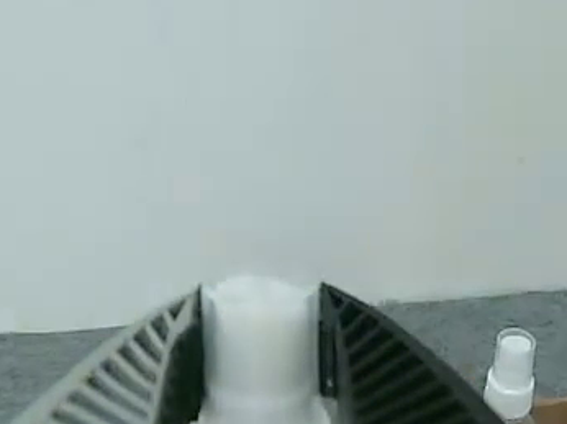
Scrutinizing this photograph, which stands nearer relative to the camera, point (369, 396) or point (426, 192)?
point (369, 396)

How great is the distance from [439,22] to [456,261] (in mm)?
209

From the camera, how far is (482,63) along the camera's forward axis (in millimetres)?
516

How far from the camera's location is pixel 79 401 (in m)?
0.097

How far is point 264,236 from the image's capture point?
568 mm

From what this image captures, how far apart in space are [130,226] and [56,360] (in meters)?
0.106

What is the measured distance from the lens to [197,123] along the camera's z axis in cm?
50.9

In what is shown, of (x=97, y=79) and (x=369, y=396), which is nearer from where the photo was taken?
(x=369, y=396)

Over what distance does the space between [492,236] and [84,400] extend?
542 mm

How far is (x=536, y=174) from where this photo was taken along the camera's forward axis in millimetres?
576

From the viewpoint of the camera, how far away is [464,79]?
521 mm

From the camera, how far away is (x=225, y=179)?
1.757ft

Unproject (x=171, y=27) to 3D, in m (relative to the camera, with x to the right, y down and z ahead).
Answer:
(-0.072, -0.118, 0.469)

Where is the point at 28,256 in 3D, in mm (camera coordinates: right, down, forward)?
(-184, 32, 543)

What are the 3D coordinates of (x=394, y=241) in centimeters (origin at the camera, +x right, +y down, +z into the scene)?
(8.8, 2.4, 58.9)

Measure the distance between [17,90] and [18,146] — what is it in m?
0.040

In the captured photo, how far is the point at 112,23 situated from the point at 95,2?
16 mm

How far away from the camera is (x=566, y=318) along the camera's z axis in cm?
57.0

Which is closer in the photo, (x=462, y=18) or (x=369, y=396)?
(x=369, y=396)

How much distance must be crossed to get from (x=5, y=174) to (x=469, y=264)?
0.366 metres

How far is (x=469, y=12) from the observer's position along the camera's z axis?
494mm
